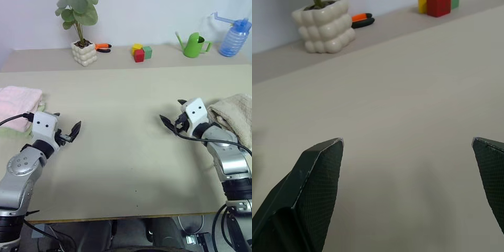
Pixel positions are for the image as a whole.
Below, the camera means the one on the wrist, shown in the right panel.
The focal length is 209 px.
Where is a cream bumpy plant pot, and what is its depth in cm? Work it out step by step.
Pixel: (324, 31)
Edges: (301, 36), (351, 19)
Size in pixels = sqrt((351 - 301)^2 + (36 - 19)^2) = 53 px
Real size: about 10.7 cm
Distance = focal length * real size / size in pixels = 209 * 10.7 / 53 = 42.2 cm
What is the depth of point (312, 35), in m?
0.400
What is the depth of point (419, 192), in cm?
13.5
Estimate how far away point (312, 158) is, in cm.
7.2
